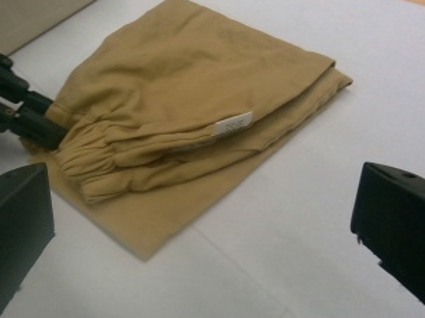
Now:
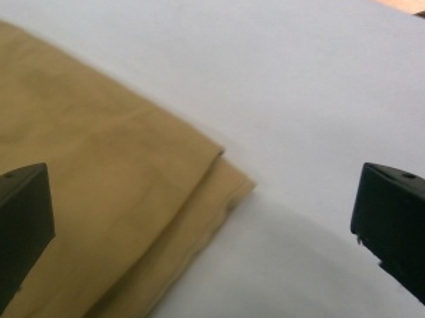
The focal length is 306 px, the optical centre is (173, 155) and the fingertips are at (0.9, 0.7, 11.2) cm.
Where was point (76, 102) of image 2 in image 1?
[250, 44]
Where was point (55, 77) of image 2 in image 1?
[238, 32]
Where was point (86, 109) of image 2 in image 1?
[256, 47]
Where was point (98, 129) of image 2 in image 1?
[264, 55]
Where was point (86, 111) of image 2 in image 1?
[256, 47]
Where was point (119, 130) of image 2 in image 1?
[276, 55]
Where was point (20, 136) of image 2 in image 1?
[219, 57]
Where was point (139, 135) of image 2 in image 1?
[287, 57]
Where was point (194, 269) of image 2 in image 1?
[307, 126]
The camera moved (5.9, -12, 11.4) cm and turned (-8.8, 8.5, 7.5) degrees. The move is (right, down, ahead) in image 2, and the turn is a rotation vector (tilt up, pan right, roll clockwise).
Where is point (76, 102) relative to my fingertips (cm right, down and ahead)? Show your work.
In image 1: (250, 44)
Lens distortion: small
Corrected for the turn = (250, 44) rotated by (8.8, -8.5, -7.5) degrees = (188, -16)
Disparity in y = -16 - 102 = -118 px
Pixels from centre = -16 - 155 = -171 px
Depth = (focal length · move down - pixels from centre · move ahead) / disparity = (306 · (-12) - (-171) · 11.4) / (-118) = (-3672 - (-1949.4)) / (-118) = -1722.6 / (-118) = 14.6 cm
Right of the camera = (x - centre x) · depth / focal length = (76 - 173) · 14.6 / 306 = -4.6 cm
Down from the camera = (y - centre y) · depth / focal length = (102 - 155) · 14.6 / 306 = -2.5 cm
From the fingertips = (right, down, depth) - fingertips = (-4.6, -2.5, 14.6) - (0.9, 0.7, 11.2) = (-5.5, -3.2, 3.4) cm
Between the fingers? no
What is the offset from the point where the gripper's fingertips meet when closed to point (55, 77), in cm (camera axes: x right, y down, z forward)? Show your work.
In image 1: (238, 32)
Lens distortion: small
Corrected for the turn = (238, 32) rotated by (8.8, -8.5, -7.5) degrees = (174, -29)
Disparity in x = 174 - 55 = 119 px
Pixels from centre = 174 - 173 = 1 px
Depth = (focal length · move right - pixels from centre · move ahead) / disparity = (306 · 5.9 - 1 · 11.4) / 119 = (1805.4 - 11.4) / 119 = 1794 / 119 = 15.1 cm
Right of the camera = (x - centre x) · depth / focal length = (55 - 173) · 15.1 / 306 = -5.8 cm
Down from the camera = (y - centre y) · depth / focal length = (77 - 155) · 15.1 / 306 = -3.8 cm
From the fingertips = (right, down, depth) - fingertips = (-5.8, -3.8, 15.1) - (0.9, 0.7, 11.2) = (-6.7, -4.5, 3.9) cm
Between the fingers? no
